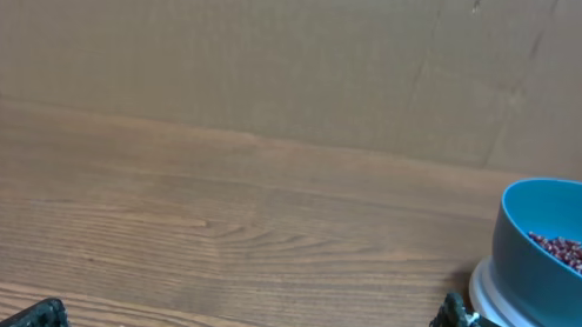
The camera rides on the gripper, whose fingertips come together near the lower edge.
Euclidean distance, fingertips → the bowl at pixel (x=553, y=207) in centimetres?
Something like 36.8 cm.
